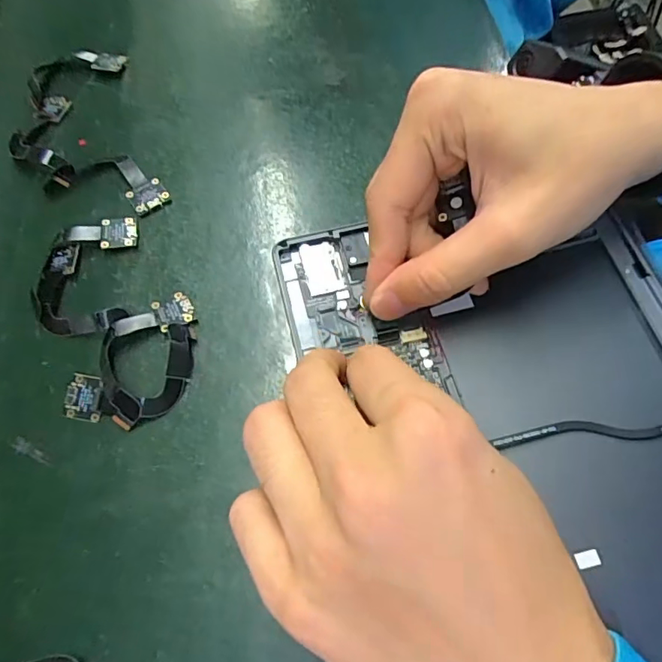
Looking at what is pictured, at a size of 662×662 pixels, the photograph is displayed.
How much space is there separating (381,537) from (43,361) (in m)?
0.209

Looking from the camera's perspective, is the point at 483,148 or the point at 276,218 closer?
the point at 483,148

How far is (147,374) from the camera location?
255 mm

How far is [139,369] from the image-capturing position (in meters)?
0.257

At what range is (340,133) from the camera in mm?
316

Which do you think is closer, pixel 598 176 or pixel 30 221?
pixel 598 176

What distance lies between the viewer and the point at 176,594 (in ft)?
0.696

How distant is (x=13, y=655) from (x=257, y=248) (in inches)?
8.24

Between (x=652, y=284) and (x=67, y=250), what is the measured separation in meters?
0.295

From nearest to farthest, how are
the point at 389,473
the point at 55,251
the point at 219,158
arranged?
the point at 389,473 < the point at 55,251 < the point at 219,158

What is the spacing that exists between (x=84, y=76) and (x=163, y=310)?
0.193 metres

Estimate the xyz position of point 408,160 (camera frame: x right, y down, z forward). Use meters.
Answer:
(0.030, -0.065, 0.199)

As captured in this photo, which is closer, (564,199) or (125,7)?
(564,199)

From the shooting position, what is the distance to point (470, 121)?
189 millimetres

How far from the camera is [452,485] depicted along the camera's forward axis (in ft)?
0.422

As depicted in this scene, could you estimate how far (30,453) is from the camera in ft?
0.790

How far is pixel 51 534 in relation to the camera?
0.736ft

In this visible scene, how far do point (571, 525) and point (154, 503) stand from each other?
17.2 centimetres

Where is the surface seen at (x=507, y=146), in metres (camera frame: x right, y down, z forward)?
(0.065, -0.068, 0.191)

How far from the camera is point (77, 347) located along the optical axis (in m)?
0.261

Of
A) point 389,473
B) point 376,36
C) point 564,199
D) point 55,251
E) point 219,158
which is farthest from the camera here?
point 376,36

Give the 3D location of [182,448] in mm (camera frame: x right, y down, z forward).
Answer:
(-69, 54, 239)

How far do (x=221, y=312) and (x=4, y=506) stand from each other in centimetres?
13.0
